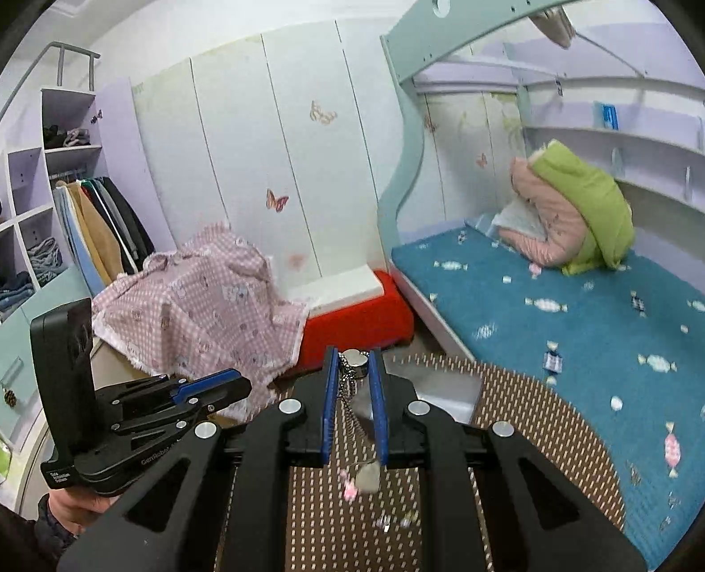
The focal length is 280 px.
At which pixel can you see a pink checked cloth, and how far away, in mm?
(204,300), 868 mm

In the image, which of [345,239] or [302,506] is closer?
[302,506]

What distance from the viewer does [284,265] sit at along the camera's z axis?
1.506m

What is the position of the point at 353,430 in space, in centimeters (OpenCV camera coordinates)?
(0.1, 19.7, 33.8)

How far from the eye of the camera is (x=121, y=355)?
0.702 m

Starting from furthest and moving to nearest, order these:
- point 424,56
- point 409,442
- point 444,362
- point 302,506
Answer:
point 424,56, point 444,362, point 302,506, point 409,442

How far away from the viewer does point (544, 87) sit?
1.043 metres

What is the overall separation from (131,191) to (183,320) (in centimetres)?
95.4

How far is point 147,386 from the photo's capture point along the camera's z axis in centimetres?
16.1

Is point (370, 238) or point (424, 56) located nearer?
point (424, 56)

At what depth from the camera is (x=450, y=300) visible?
1.026 meters

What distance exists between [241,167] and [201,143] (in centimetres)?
27.5

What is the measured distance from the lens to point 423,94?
1215mm

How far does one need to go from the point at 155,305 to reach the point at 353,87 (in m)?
1.332

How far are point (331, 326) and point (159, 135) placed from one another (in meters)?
1.392

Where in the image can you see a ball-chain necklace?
(349, 384)

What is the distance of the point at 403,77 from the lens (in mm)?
1074

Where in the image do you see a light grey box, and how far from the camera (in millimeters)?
(459, 391), 285 millimeters

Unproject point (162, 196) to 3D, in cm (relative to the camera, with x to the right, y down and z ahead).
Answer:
(-103.2, -48.7, 117.8)

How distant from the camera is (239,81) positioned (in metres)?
1.029

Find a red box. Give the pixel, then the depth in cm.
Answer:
(356, 325), 133.0 cm

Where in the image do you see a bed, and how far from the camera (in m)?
[575,335], 0.661 m
